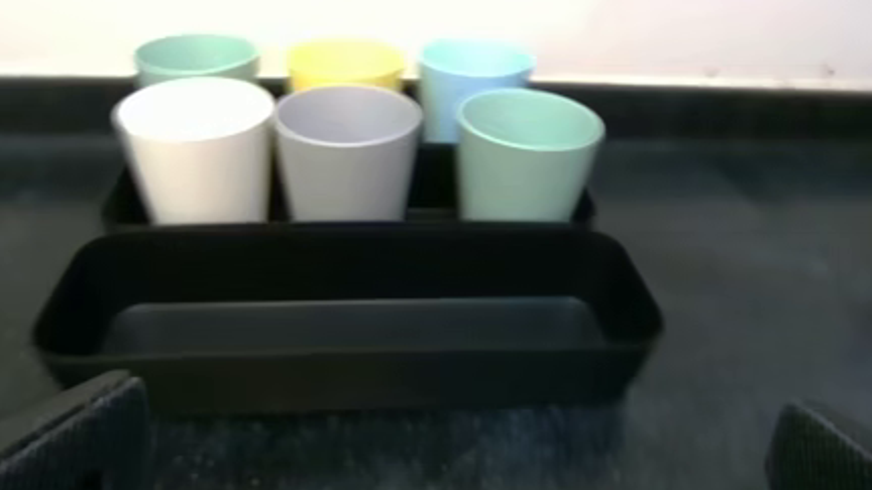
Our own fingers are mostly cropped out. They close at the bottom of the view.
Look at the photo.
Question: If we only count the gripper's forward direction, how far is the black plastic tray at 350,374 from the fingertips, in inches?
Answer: 5.4 inches

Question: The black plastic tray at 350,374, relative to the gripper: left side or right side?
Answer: Left

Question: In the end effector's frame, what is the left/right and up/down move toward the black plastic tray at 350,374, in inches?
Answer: 1.6 inches to the left; 3.8 inches down

